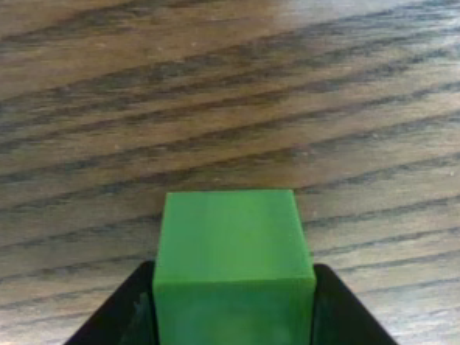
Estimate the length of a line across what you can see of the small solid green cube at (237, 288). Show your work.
Real span ≈ 2.6 cm
Edge pixels: (154, 292), (314, 286)
Apparent span = sqrt((314 - 154)^2 + (292 - 286)^2) = 160 px
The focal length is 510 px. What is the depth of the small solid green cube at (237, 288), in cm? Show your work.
Distance = focal length * real span / apparent span = 510 * 2.6 / 160 = 8.3 cm
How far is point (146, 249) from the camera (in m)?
0.109
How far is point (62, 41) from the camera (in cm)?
8.9
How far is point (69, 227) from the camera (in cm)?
10.6
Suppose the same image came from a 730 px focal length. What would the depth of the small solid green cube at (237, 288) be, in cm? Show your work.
Distance = focal length * real span / apparent span = 730 * 2.6 / 160 = 11.9 cm
